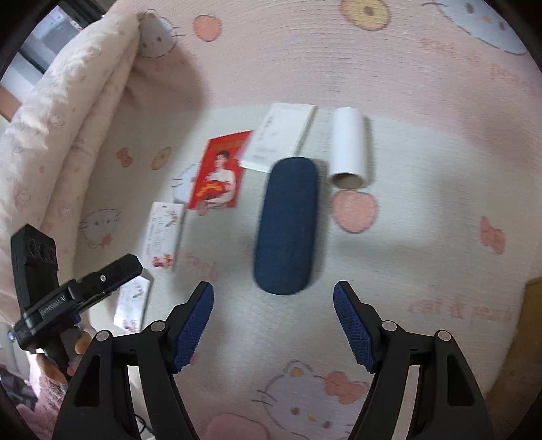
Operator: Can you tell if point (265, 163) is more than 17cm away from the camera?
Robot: yes
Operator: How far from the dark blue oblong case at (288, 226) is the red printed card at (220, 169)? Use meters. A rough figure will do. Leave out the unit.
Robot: 0.17
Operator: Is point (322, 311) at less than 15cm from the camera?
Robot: no
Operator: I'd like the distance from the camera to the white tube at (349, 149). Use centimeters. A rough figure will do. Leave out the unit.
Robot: 21
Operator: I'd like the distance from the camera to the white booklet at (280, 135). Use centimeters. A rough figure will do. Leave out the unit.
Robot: 28
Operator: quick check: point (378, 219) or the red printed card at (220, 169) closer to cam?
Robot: point (378, 219)
